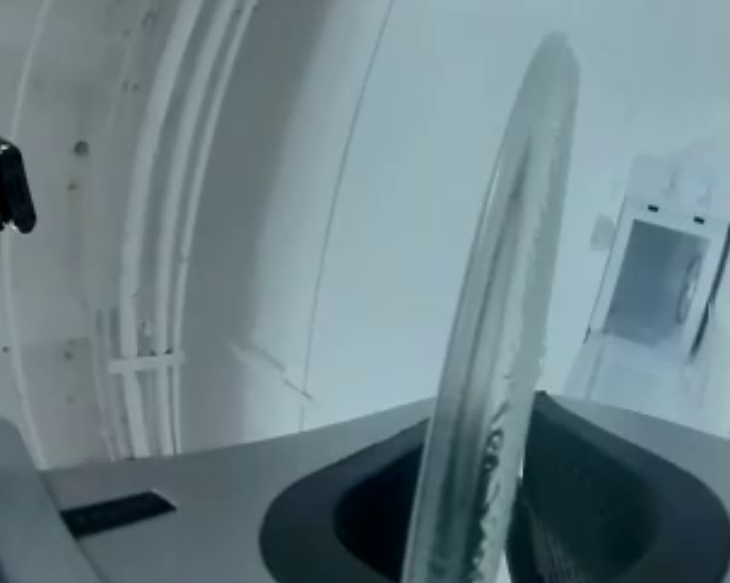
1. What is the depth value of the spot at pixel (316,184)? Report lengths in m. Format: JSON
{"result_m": 1.667}
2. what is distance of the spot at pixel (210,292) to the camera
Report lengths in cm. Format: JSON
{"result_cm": 234.9}
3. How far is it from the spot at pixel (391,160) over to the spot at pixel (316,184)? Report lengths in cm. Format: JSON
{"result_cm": 42.6}
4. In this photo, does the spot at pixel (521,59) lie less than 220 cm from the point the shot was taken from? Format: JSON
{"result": true}
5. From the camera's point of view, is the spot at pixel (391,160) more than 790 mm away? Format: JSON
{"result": true}
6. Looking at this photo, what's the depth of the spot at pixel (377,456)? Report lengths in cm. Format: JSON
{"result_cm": 8.2}
